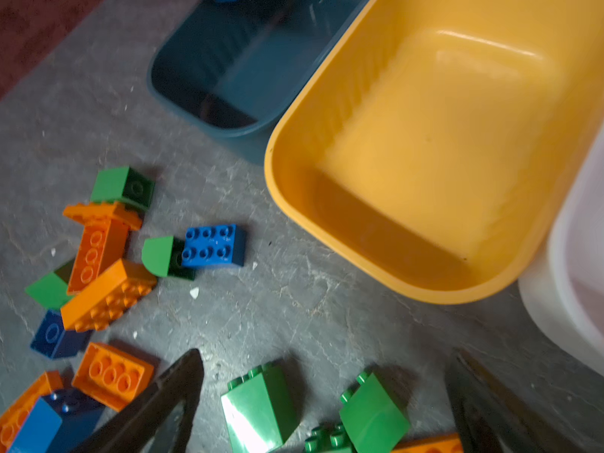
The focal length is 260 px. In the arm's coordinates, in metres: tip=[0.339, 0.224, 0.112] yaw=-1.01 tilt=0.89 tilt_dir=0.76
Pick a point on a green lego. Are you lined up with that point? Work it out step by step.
Green lego: pixel (262, 422)
Where the gripper would land if lowered straight down: (349, 350)
Gap right in the image ≈ -0.052 m
Gap up in the image ≈ -0.036 m
Image right, in the arm's axes = (cos(yaw), sin(yaw)) = (cos(-1.01), sin(-1.01)) = (0.532, -0.847)
Image up, in the arm's axes = (-sin(yaw), cos(yaw)) = (0.847, 0.532)
Move = gap right × image right + gap up × image up = -0.052 × (0.532, -0.847) + (-0.036) × (0.847, 0.532) = (-0.058, 0.025) m
Target = tip + move = (0.339, 0.224) + (-0.058, 0.025) = (0.281, 0.249) m
Length of the move = √((-0.058)² + 0.025²) = 0.063 m
Lined up (within 0.02 m)? 0.063 ≥ 0.02, so no
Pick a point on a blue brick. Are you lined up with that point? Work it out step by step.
Blue brick: pixel (214, 244)
Where the gripper would land if lowered straight down: (349, 350)
Gap right in the image ≈ -0.108 m
Gap up in the image ≈ 0.076 m
Image right, in the arm's axes = (cos(yaw), sin(yaw)) = (cos(-1.01), sin(-1.01)) = (0.532, -0.847)
Image up, in the arm's axes = (-sin(yaw), cos(yaw)) = (0.847, 0.532)
Move = gap right × image right + gap up × image up = -0.108 × (0.532, -0.847) + 0.076 × (0.847, 0.532) = (0.007, 0.132) m
Target = tip + move = (0.339, 0.224) + (0.007, 0.132) = (0.346, 0.356) m
Length of the move = √(0.007² + 0.132²) = 0.132 m
Lined up (within 0.02 m)? 0.132 ≥ 0.02, so no
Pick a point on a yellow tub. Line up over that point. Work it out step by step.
Yellow tub: pixel (433, 136)
Where the gripper would land if lowered straight down: (349, 350)
Gap right in the image ≈ 0.081 m
Gap up in the image ≈ 0.155 m
Image right, in the arm's axes = (cos(yaw), sin(yaw)) = (cos(-1.01), sin(-1.01)) = (0.532, -0.847)
Image up, in the arm's axes = (-sin(yaw), cos(yaw)) = (0.847, 0.532)
Move = gap right × image right + gap up × image up = 0.081 × (0.532, -0.847) + 0.155 × (0.847, 0.532) = (0.174, 0.014) m
Target = tip + move = (0.339, 0.224) + (0.174, 0.014) = (0.513, 0.238) m
Length of the move = √(0.174² + 0.014²) = 0.175 m
Lined up before moving (within 0.02 m)? 0.175 ≥ 0.02, so no
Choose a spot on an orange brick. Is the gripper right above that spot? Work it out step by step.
Orange brick: pixel (114, 376)
Where the gripper would land if lowered straight down: (349, 350)
Gap right in the image ≈ -0.198 m
Gap up in the image ≈ -0.020 m
Image right, in the arm's axes = (cos(yaw), sin(yaw)) = (cos(-1.01), sin(-1.01)) = (0.532, -0.847)
Image up, in the arm's axes = (-sin(yaw), cos(yaw)) = (0.847, 0.532)
Move = gap right × image right + gap up × image up = -0.198 × (0.532, -0.847) + (-0.020) × (0.847, 0.532) = (-0.122, 0.157) m
Target = tip + move = (0.339, 0.224) + (-0.122, 0.157) = (0.217, 0.381) m
Length of the move = √((-0.122)² + 0.157²) = 0.199 m
Lined up (within 0.02 m)? 0.199 ≥ 0.02, so no
